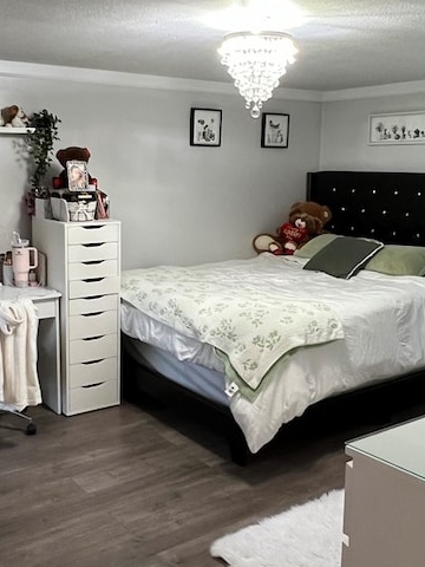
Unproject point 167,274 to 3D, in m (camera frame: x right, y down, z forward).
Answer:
(-0.33, -0.06, 4.58)

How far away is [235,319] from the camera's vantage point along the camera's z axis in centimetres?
344

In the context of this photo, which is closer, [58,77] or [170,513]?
[170,513]

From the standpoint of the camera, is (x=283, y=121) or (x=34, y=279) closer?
(x=34, y=279)

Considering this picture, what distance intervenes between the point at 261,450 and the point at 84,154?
2.19 meters

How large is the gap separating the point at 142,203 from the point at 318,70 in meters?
1.58

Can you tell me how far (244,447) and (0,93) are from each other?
2.71 m

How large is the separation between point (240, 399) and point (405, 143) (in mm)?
2946

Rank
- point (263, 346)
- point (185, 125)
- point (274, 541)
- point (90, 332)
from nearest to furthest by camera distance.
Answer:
1. point (274, 541)
2. point (263, 346)
3. point (90, 332)
4. point (185, 125)

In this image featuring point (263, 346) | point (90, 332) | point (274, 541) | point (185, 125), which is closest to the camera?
point (274, 541)

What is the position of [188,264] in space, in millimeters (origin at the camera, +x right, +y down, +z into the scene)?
(-203, -158, 5292)

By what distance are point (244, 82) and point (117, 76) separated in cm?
183

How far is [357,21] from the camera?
2952 millimetres

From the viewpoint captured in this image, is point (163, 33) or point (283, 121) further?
point (283, 121)

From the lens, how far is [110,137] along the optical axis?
4.69m

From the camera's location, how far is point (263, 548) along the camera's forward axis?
2.70 m

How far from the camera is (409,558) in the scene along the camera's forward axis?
5.62 feet

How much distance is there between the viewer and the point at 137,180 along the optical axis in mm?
4879

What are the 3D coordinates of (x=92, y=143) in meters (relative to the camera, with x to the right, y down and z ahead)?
(-0.86, -1.00, 4.61)

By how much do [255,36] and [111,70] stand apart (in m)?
1.84

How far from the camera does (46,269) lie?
166 inches

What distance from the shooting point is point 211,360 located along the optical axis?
3.54 metres

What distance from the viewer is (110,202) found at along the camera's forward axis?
4757mm
